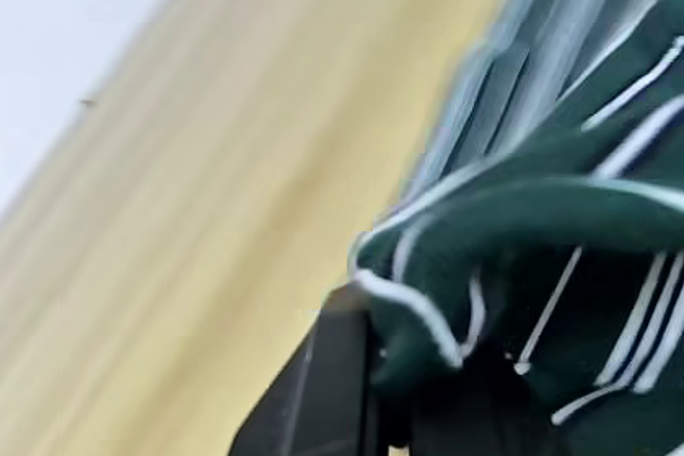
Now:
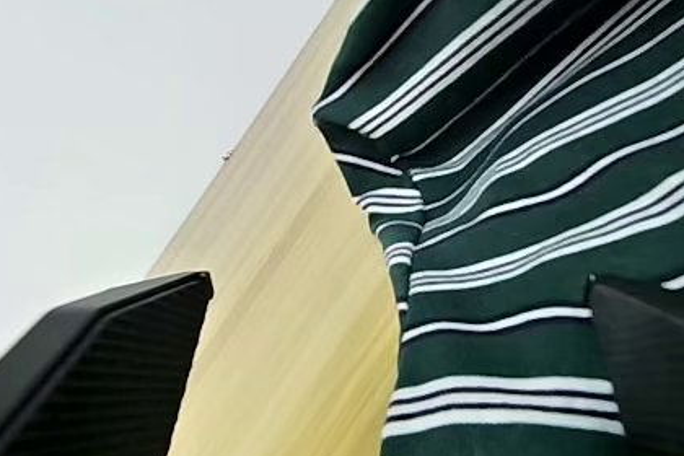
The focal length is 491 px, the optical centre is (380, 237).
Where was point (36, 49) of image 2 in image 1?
out of view
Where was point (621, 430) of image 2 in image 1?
moved
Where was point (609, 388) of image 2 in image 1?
moved
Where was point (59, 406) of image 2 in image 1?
on the gripper
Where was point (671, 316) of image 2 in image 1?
on the gripper
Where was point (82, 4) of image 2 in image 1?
out of view
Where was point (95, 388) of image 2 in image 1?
on the gripper
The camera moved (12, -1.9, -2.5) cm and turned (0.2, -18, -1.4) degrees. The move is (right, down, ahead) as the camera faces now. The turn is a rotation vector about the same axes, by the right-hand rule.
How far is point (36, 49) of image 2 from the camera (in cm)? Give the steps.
In image 1: out of view, so can't triangulate
Estimated depth ≈ 61.0 cm
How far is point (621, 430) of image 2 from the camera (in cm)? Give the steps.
In image 1: it moved, so can't triangulate
Estimated depth ≈ 6.9 cm
